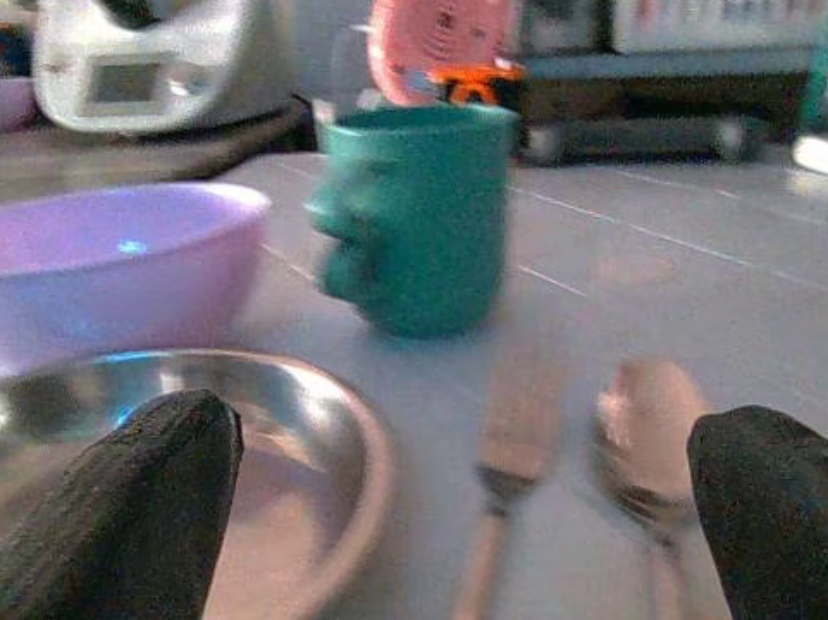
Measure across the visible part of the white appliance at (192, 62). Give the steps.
True size: about 30.8 cm
Opposite edges: (33, 62), (288, 62)
Size in the image = 288 - 33 = 255 px
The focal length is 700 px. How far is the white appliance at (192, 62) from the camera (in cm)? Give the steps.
Depth = focal length * true size / size in the image = 700 * 30.8 / 255 = 84.5 cm
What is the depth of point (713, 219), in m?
0.455
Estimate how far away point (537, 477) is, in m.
0.214
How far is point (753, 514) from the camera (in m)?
0.083
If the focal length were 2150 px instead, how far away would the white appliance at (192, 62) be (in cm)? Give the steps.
Depth = focal length * true size / size in the image = 2150 * 30.8 / 255 = 259.7 cm
